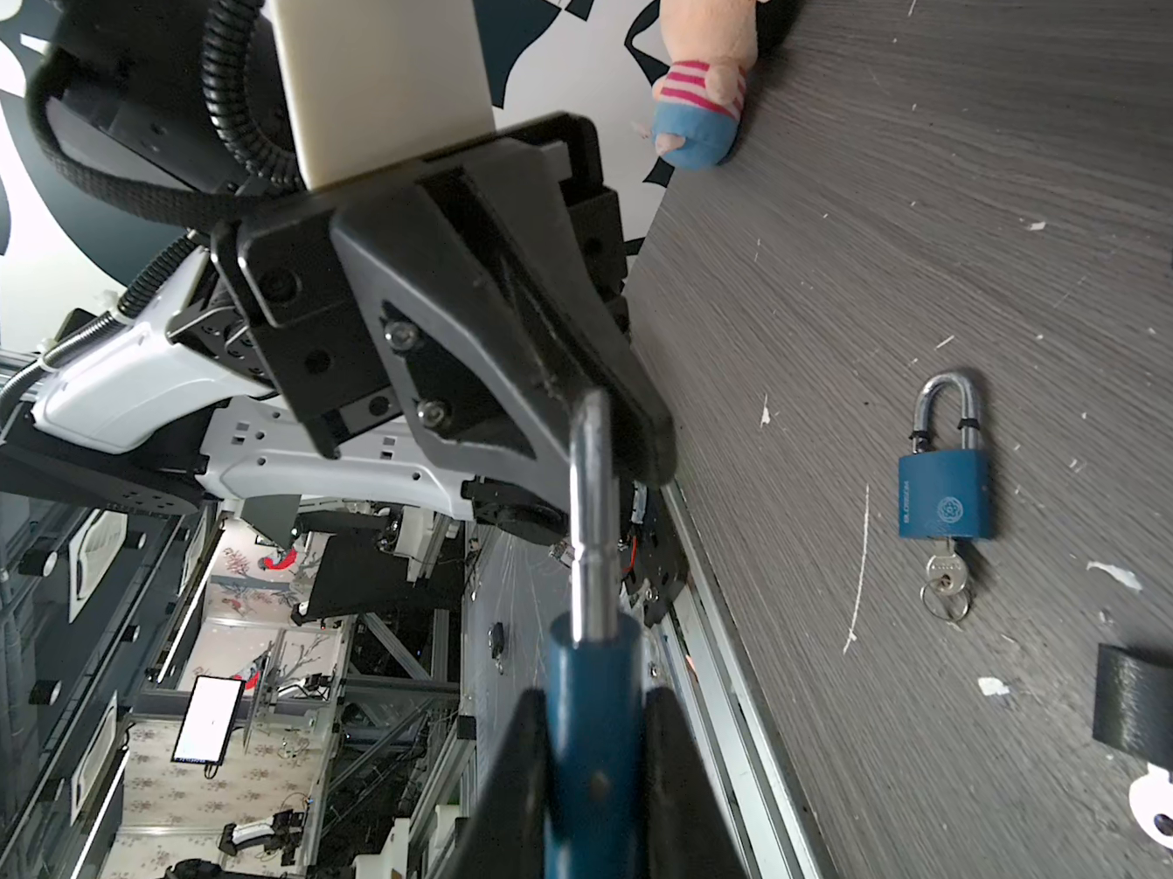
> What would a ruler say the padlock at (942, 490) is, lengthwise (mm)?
Maybe 73 millimetres.
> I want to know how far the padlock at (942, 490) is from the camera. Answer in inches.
The camera is 9.8 inches from the padlock at (942, 490).
